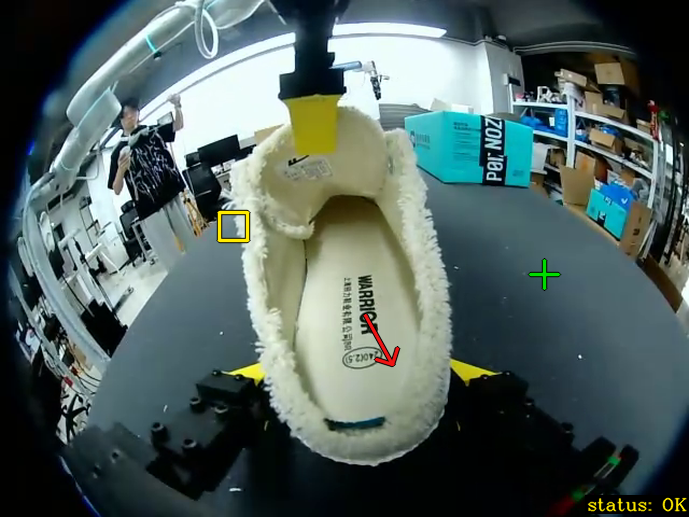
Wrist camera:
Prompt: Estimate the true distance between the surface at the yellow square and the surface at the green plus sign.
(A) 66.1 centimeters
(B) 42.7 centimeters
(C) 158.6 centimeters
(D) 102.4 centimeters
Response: (B) 42.7 centimeters

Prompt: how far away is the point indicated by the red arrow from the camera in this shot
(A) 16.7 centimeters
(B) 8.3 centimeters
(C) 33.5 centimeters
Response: (B) 8.3 centimeters

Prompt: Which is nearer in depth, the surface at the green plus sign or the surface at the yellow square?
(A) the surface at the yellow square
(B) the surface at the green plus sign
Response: (B) the surface at the green plus sign

